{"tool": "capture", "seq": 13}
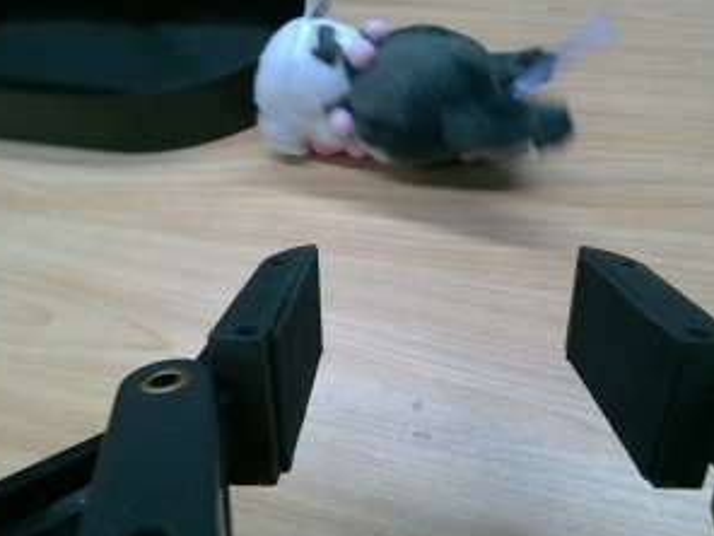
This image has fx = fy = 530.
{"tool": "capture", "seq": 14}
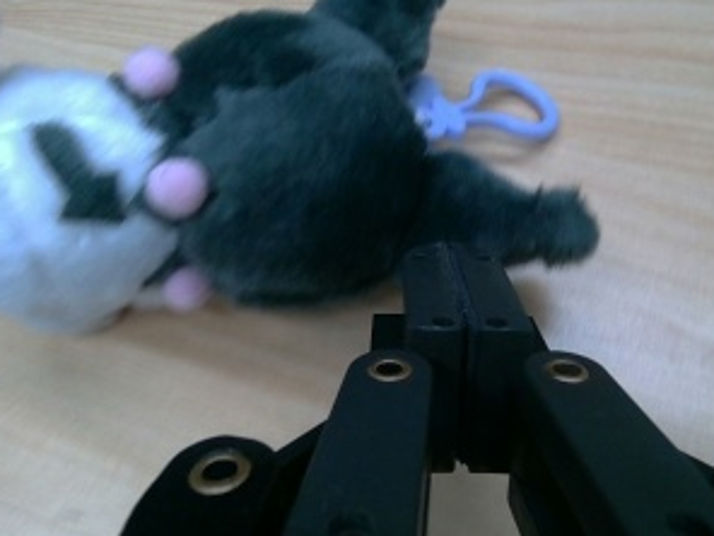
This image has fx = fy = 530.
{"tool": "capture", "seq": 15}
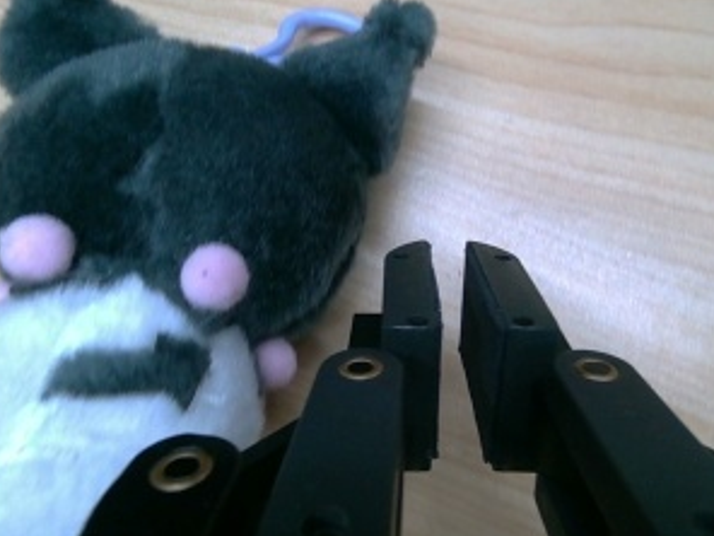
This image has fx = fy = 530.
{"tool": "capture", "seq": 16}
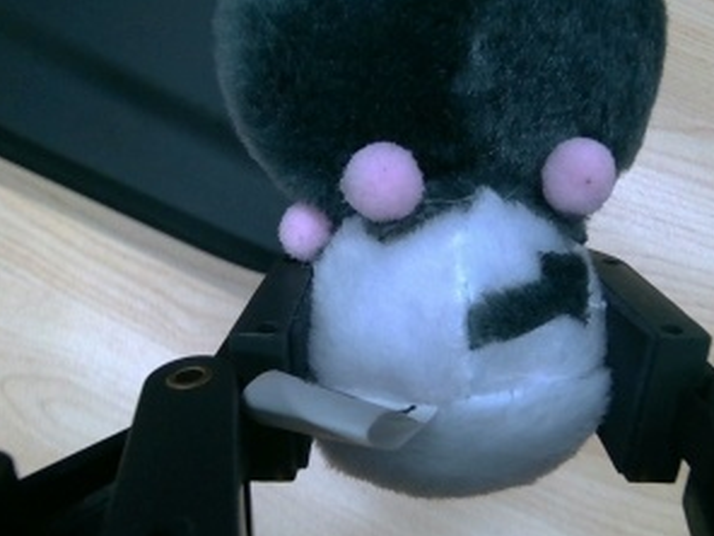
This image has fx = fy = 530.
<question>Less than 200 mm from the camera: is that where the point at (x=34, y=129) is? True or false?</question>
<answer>False</answer>
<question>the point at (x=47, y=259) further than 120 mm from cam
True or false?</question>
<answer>True</answer>
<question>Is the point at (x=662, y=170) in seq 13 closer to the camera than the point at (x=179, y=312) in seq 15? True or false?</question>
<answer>False</answer>
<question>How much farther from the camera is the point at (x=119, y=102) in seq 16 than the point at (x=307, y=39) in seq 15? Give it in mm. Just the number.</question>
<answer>94</answer>
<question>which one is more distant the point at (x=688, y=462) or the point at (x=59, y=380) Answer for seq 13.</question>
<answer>point at (x=59, y=380)</answer>
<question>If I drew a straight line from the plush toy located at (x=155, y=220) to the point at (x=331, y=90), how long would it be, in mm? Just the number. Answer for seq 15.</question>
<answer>44</answer>
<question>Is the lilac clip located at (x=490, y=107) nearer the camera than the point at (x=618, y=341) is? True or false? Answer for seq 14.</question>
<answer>False</answer>
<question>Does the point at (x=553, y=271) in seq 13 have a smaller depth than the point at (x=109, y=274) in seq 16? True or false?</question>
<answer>True</answer>
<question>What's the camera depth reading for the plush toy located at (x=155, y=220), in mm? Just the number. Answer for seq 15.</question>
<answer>87</answer>
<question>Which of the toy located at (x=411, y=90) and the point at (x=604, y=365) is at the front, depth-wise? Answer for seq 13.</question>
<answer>point at (x=604, y=365)</answer>
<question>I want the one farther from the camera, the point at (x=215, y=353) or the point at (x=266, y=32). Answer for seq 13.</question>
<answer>point at (x=266, y=32)</answer>
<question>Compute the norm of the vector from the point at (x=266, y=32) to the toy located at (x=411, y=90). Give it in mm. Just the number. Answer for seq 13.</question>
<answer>191</answer>
